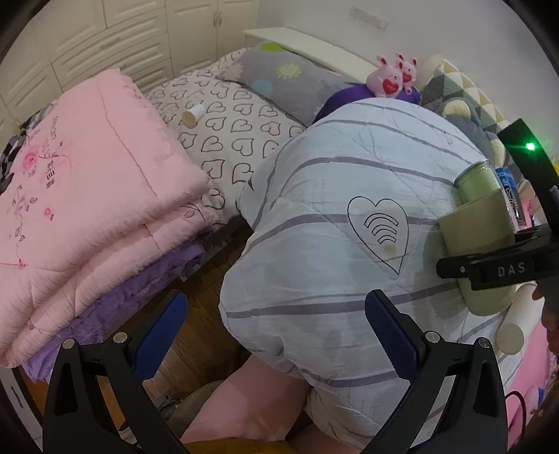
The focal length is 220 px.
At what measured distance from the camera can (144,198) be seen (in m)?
0.381

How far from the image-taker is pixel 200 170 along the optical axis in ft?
1.548

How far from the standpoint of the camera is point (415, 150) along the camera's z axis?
0.220 m

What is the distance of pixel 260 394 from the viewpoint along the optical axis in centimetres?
26.1

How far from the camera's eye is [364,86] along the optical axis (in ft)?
1.750

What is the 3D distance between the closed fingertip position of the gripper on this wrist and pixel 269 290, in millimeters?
38

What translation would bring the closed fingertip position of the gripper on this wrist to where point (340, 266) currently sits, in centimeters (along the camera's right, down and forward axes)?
(4.7, -0.8, 1.8)

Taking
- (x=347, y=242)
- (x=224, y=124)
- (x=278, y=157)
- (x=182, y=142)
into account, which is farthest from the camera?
(x=224, y=124)

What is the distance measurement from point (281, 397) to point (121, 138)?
25.93 inches

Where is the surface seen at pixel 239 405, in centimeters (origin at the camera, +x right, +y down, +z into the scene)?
(-5.5, 27.6, 24.9)

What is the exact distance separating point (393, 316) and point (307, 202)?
113mm

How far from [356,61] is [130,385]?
1.414 meters

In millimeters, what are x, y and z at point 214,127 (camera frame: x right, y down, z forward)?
(-237, -401, 761)

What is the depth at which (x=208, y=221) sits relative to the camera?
0.509 meters

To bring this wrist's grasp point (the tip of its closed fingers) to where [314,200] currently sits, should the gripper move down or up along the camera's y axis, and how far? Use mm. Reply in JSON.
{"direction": "up", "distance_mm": 58}

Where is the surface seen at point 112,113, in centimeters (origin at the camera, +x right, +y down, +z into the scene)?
(-49.5, -35.3, 44.3)

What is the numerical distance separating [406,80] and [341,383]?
947 millimetres

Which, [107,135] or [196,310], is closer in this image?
[107,135]

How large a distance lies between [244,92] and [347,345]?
106.4cm

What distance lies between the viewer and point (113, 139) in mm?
406

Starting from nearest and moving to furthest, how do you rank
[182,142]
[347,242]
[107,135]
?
[347,242], [107,135], [182,142]

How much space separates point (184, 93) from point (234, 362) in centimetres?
124.7

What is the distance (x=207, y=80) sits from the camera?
35.75 inches

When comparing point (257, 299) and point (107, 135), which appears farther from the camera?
point (107, 135)

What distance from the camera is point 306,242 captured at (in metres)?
0.158

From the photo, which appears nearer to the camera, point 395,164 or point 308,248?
point 308,248

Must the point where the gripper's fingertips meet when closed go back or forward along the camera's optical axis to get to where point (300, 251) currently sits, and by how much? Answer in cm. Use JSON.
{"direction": "forward", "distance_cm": 2.6}
